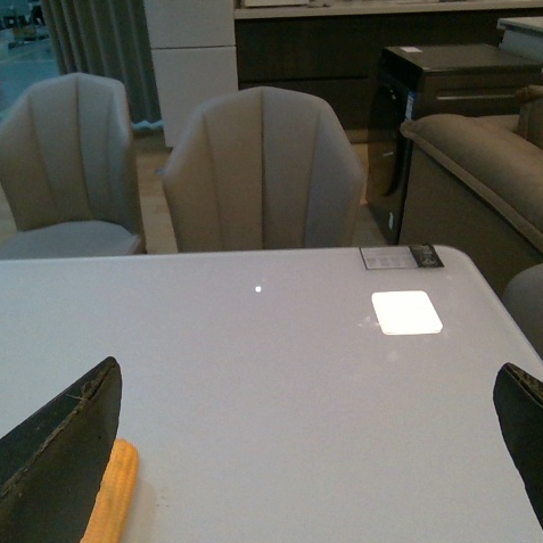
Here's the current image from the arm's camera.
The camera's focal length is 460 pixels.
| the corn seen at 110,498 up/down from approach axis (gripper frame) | Down by 0.30 meters. |
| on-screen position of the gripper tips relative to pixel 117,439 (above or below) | Above. |
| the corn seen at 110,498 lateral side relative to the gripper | Left. |
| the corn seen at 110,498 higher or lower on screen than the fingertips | Lower. |
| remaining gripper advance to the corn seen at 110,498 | 0.17 meters. |
